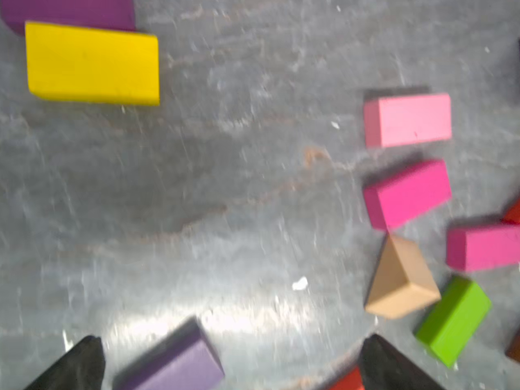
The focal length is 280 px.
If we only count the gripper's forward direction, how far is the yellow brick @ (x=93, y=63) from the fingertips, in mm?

Roughly 86mm.

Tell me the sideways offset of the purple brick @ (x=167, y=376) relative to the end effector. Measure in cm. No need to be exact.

4cm to the left.

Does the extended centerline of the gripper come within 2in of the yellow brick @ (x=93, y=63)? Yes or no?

No.

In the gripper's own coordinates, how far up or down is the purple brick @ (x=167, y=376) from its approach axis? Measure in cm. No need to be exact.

7cm down.

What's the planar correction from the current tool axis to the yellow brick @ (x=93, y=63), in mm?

67mm to the left, then 80mm up.

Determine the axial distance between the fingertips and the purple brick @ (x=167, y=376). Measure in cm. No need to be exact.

Roughly 3cm.

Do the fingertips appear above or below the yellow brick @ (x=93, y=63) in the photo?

Below.

